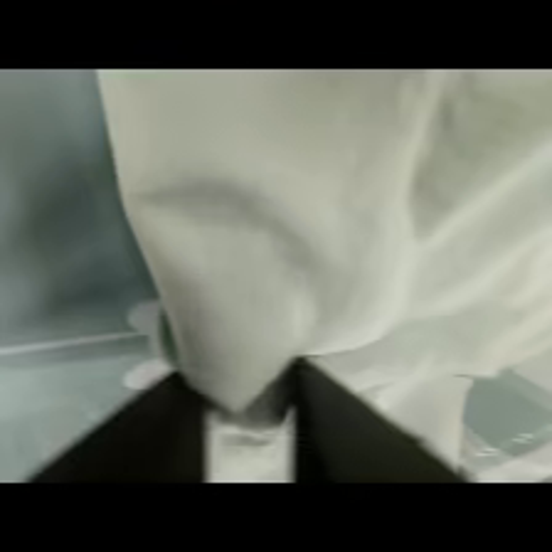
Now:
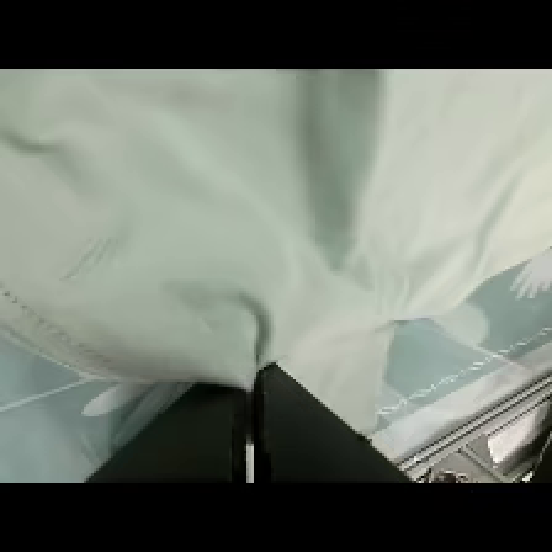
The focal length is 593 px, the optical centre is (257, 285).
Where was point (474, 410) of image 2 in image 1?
out of view
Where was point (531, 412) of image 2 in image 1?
out of view
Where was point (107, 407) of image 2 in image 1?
[145, 379]
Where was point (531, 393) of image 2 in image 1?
out of view
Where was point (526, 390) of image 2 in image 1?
out of view
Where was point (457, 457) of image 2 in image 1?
out of view
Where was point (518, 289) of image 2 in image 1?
out of view
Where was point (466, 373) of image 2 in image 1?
out of view
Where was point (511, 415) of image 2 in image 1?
out of view
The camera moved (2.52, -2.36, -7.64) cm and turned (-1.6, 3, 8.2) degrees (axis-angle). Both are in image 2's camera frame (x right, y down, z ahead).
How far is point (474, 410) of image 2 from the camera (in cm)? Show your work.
In image 1: out of view, so can't triangulate
Estimated depth ≈ 50.7 cm
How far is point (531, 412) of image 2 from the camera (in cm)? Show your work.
In image 1: out of view, so can't triangulate
Estimated depth ≈ 57.9 cm
